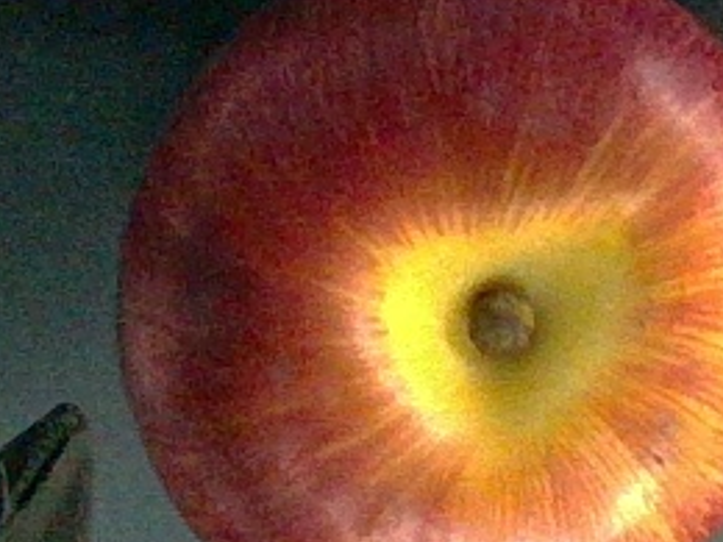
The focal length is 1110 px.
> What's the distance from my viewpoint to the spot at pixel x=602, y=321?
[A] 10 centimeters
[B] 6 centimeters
A
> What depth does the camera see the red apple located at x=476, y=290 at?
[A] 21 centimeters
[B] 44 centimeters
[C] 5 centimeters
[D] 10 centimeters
D
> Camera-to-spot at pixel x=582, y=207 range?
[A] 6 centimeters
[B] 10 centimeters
B
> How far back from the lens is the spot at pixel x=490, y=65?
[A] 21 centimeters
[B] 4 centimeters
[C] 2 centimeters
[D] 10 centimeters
D
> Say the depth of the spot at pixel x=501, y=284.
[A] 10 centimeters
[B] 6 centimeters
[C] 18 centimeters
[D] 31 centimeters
A
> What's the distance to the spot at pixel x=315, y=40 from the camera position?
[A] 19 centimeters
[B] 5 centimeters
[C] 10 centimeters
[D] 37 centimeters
C
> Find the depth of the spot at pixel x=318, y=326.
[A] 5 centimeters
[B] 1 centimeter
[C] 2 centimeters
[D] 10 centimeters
D
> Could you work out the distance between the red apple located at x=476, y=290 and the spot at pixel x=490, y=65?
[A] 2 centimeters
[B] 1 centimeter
A
